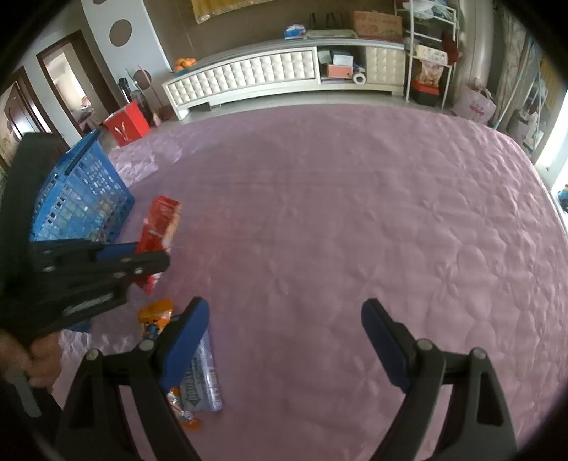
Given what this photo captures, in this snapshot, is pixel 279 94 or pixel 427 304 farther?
pixel 279 94

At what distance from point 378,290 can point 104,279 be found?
19.2 centimetres

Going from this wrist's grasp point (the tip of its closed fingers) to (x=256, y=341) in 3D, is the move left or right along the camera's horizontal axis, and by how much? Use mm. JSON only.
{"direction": "left", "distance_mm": 23}

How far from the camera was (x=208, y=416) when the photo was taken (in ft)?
0.410

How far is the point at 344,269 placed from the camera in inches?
6.77

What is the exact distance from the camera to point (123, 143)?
1.456 m

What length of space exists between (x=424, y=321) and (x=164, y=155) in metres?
0.433

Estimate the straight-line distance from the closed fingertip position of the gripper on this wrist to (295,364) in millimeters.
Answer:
56

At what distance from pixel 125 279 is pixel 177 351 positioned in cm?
7.3

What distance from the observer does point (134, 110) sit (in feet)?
4.083

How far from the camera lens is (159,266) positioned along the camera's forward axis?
15.1 centimetres

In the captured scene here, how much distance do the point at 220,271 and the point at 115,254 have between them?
10.1 cm

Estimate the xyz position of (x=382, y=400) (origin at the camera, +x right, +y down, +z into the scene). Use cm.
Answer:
(7.0, 11.6, 11.4)

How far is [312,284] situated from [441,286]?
11.2 centimetres

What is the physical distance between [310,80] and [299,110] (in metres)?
1.137

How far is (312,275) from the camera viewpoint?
17.5cm

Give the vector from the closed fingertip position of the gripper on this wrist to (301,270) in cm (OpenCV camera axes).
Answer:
(1.2, -1.2, 5.0)

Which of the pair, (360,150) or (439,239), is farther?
(360,150)

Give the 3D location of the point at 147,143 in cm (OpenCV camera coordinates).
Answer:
(-30.9, -21.9, 38.0)

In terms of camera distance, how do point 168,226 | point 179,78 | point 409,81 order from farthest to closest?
1. point 179,78
2. point 409,81
3. point 168,226

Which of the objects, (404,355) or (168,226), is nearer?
(404,355)

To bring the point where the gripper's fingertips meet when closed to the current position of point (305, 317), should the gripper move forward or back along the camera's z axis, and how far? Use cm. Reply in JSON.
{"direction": "forward", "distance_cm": 2.9}

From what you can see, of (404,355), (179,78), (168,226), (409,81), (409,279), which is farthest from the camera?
(179,78)

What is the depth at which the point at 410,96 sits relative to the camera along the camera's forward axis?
1.016 m

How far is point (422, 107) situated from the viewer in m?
0.993

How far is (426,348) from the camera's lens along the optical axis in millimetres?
64

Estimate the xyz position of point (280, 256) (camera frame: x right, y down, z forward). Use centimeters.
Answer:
(-0.4, 1.4, 18.8)
